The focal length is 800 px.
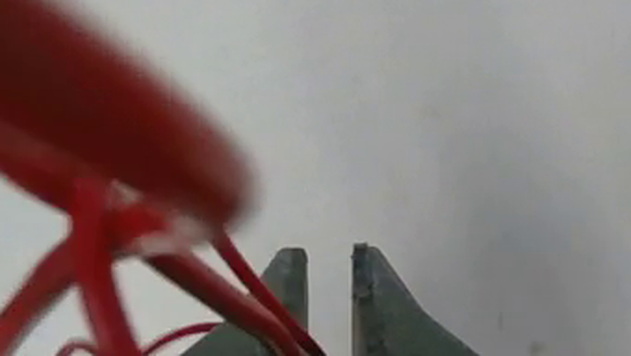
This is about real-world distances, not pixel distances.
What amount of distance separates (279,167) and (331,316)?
49 millimetres

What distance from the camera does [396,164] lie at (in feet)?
0.822

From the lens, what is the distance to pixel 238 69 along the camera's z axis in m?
0.262

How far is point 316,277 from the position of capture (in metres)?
0.250

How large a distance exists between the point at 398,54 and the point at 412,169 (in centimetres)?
3.7

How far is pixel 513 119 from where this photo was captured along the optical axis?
0.811 feet

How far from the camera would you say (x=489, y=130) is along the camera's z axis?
248 mm

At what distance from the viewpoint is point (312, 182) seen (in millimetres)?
254

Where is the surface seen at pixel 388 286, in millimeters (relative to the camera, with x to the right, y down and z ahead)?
(11, 17, 122)

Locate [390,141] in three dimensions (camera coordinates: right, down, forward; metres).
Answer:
(0.024, -0.011, 0.252)

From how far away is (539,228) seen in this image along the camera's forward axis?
242 millimetres

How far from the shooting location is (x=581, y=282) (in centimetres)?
23.9

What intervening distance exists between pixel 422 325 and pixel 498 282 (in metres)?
0.144

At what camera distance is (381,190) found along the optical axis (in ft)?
0.821

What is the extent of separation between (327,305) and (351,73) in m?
0.074

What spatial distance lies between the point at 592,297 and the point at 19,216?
0.184m

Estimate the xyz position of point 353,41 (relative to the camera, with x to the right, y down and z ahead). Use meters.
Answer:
(0.012, -0.044, 0.257)

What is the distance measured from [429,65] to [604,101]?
5.5 cm
